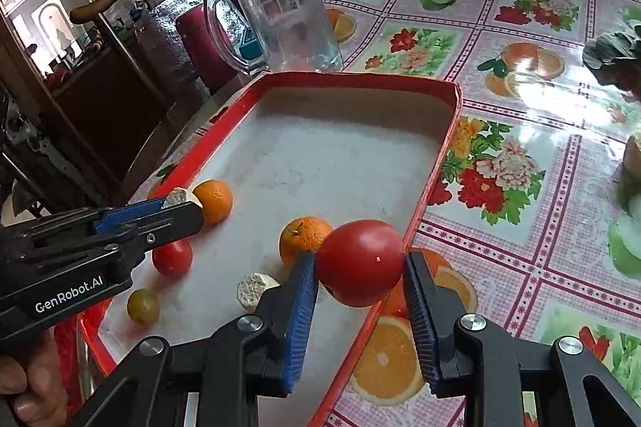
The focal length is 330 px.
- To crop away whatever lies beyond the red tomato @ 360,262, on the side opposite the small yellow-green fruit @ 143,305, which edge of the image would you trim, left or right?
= right
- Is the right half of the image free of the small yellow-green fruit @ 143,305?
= yes
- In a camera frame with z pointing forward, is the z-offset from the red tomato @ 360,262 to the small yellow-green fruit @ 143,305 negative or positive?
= positive
